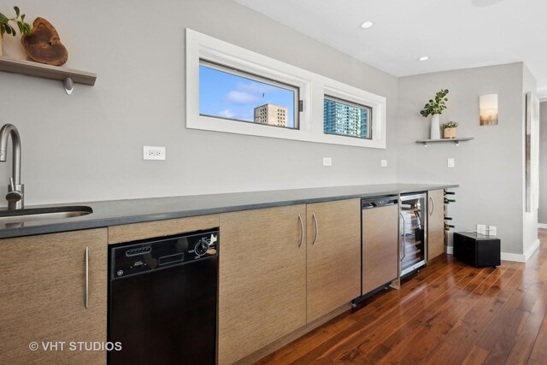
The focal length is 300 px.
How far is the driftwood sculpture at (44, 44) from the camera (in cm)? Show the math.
Opposite edges: (42, 17), (43, 63)
Real span ≈ 21.9 cm
Apparent span = sqrt((43 - 42)^2 + (63 - 17)^2) = 46 px
Distance = focal length * real span / apparent span = 300 * 21.9 / 46 = 142.8 cm
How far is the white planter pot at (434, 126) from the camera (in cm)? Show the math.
Opposite edges: (435, 113), (435, 139)
Real span ≈ 34.5 cm
Apparent span = 139 - 113 = 26 px
Distance = focal length * real span / apparent span = 300 * 34.5 / 26 = 398.1 cm
